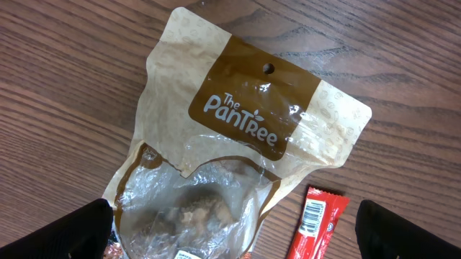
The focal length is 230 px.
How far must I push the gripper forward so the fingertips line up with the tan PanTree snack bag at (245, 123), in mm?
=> 70
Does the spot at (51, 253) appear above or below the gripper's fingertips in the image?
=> below
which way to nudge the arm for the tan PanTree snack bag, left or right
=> right
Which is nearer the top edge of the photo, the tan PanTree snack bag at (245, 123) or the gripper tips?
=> the tan PanTree snack bag at (245, 123)
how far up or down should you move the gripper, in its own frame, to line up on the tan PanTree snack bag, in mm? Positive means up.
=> 8
